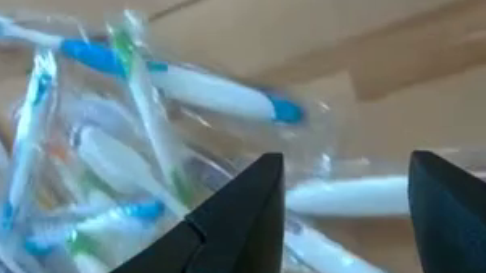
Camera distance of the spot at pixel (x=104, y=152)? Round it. 25 centimetres
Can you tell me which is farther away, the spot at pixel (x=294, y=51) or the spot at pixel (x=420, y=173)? The spot at pixel (x=294, y=51)
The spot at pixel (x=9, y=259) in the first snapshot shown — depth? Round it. 28 centimetres
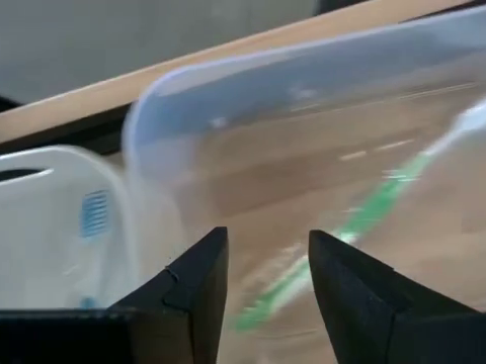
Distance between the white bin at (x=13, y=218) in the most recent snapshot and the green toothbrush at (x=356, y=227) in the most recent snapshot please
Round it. 20 centimetres
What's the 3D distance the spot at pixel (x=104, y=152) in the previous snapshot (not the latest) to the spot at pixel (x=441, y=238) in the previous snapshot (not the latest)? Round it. 19 centimetres
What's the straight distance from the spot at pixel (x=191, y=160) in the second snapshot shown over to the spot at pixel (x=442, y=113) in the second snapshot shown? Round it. 14 centimetres
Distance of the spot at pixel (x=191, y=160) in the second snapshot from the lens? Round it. 18 centimetres
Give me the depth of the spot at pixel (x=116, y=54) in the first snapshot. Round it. 24 centimetres
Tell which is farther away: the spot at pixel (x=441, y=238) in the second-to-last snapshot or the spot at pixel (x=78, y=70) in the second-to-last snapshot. The spot at pixel (x=78, y=70) in the second-to-last snapshot
